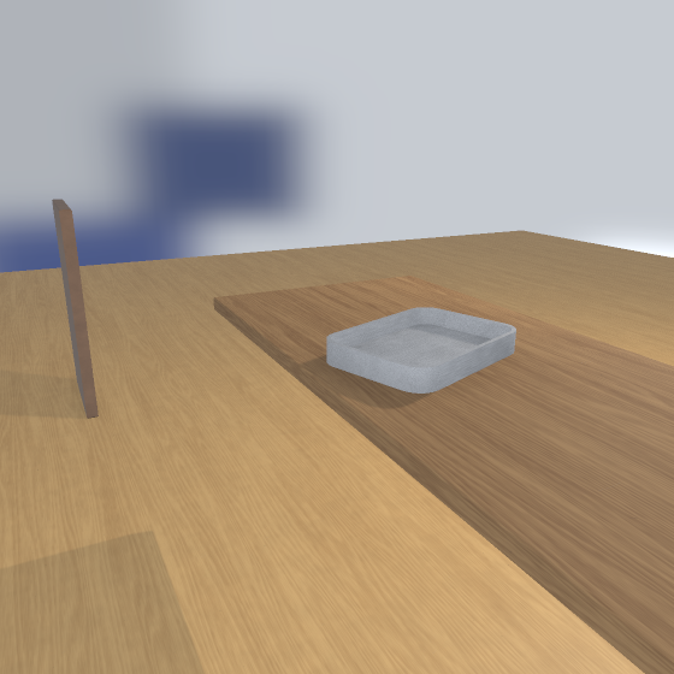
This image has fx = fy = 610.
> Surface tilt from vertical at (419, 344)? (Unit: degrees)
About 90°
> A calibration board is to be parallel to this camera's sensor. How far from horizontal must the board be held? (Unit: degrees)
About 72°
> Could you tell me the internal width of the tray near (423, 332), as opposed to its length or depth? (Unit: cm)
About 19.4 centimetres
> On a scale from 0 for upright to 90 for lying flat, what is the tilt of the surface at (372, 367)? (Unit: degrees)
About 0°
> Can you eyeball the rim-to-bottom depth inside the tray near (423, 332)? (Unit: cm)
About 3.1 centimetres
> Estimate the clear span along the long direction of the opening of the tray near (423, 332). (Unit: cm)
About 26.9 centimetres
